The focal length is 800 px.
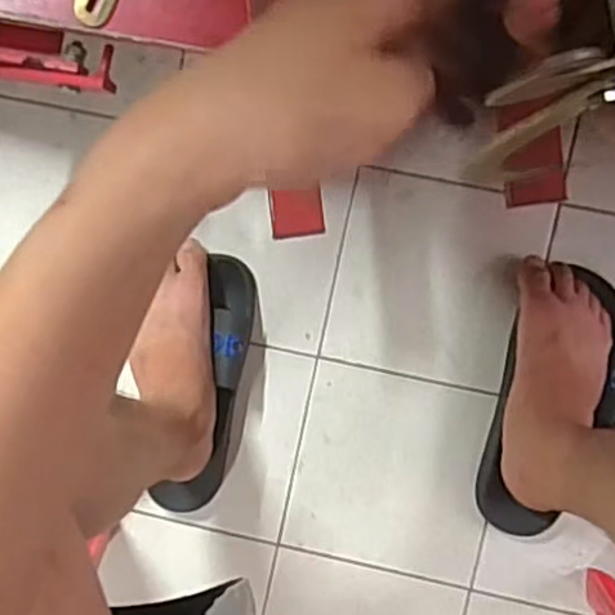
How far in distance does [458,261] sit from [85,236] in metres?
0.627

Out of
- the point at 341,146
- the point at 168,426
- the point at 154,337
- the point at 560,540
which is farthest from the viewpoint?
the point at 560,540

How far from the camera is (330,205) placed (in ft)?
2.661

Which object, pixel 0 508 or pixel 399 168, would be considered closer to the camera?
pixel 0 508

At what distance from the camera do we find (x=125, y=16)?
62.2 centimetres

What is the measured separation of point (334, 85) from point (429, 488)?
65.1 centimetres

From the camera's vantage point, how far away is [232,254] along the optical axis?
2.644ft

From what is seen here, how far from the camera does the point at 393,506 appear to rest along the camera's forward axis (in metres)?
0.826

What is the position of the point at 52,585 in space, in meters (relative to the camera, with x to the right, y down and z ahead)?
(-0.103, 0.112, 0.311)

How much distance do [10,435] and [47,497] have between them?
32 mm

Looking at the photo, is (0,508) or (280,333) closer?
(0,508)

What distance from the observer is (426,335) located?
31.94 inches

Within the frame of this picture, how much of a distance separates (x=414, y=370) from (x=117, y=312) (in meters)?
0.593

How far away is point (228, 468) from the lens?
2.689 feet

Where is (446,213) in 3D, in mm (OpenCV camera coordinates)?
(136, -93, 807)

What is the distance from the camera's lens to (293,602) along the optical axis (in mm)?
827

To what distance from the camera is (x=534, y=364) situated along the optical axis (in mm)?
740

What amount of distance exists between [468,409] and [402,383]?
0.228ft

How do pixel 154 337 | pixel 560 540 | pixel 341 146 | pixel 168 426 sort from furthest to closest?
1. pixel 560 540
2. pixel 154 337
3. pixel 168 426
4. pixel 341 146

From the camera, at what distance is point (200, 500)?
0.809 m

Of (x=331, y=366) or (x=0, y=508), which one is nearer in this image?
(x=0, y=508)

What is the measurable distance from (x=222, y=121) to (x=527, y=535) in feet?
2.239

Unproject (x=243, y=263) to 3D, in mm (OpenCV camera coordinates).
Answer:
(-66, -45, 807)
